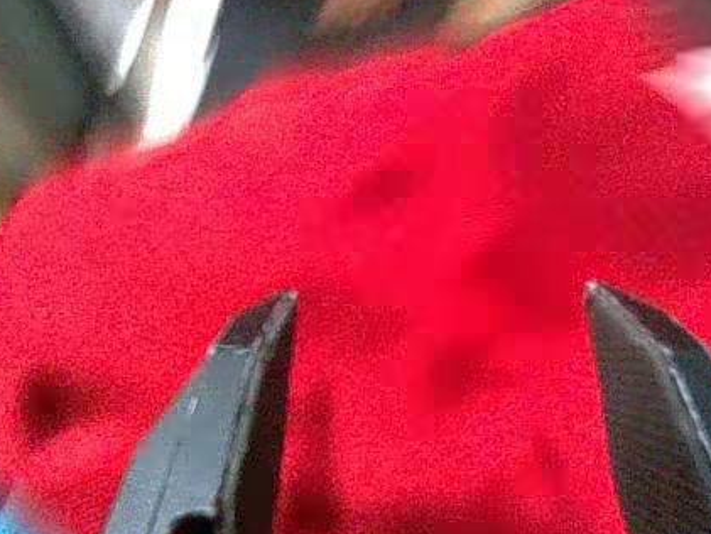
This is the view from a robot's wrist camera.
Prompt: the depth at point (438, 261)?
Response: About 16.3 centimeters

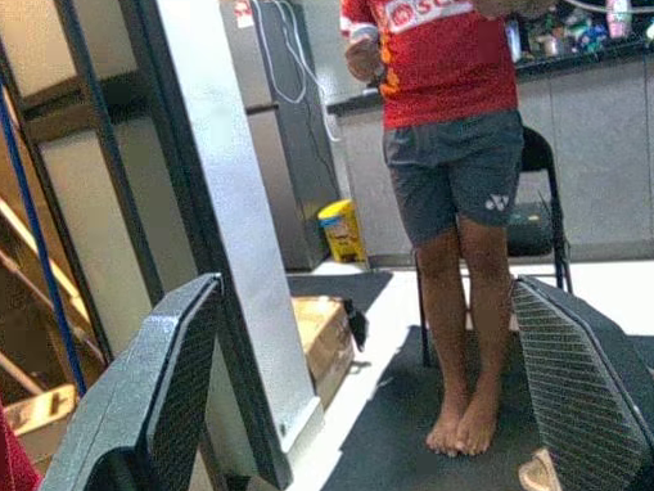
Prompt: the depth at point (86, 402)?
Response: About 7.3 centimeters

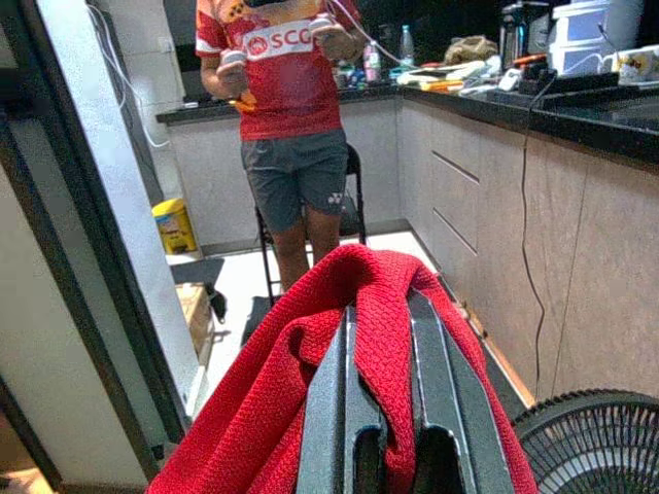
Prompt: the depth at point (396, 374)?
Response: About 7.5 centimeters

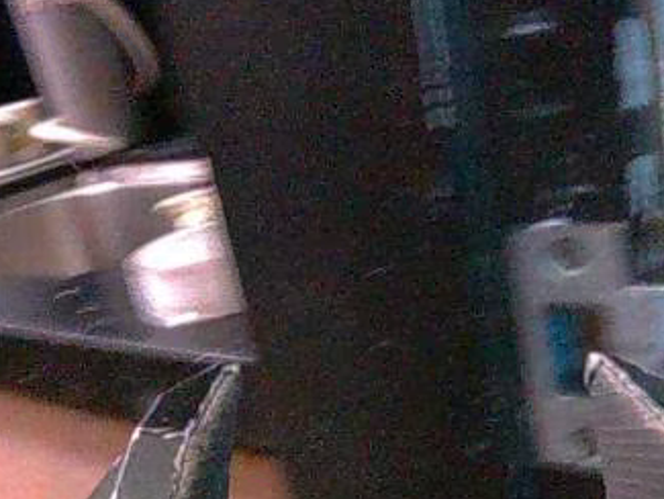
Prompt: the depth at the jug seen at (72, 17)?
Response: About 95.7 centimeters

